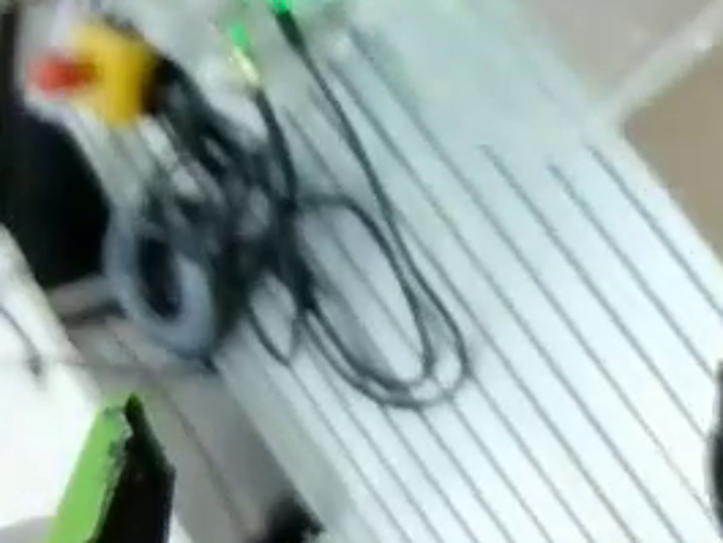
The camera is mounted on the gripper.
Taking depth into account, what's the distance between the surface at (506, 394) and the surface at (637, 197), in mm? 171 mm
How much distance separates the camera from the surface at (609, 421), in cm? 62.6 cm
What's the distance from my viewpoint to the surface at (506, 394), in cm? 67.2 cm
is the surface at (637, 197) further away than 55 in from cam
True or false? false
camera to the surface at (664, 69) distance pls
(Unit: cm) 40.0 cm
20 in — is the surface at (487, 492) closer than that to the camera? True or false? false
